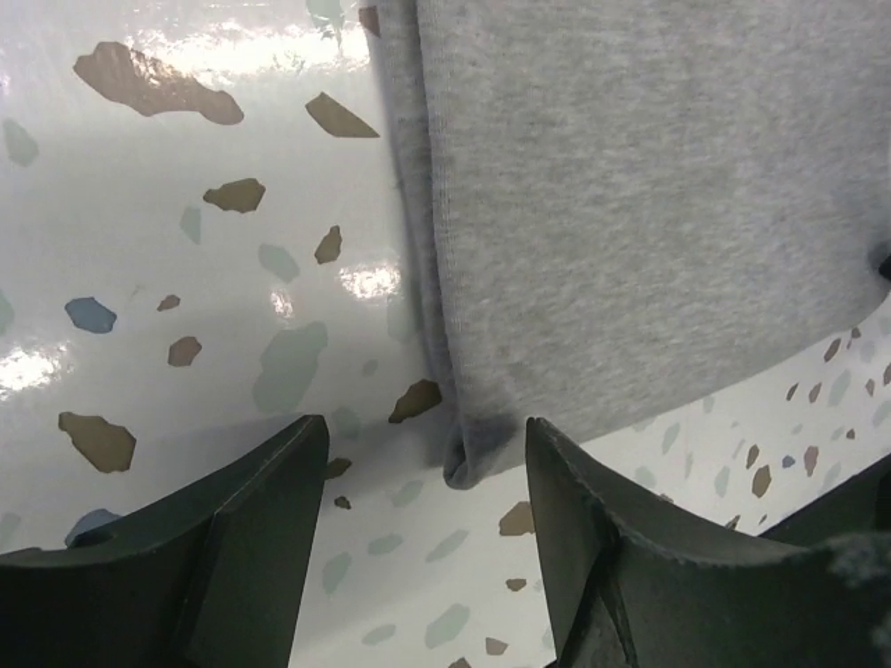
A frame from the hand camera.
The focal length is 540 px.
**Question:** In this image, is the grey cloth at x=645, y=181 less than 180 mm from the tips of the fingers?
[a] Yes [b] No
**Answer:** a

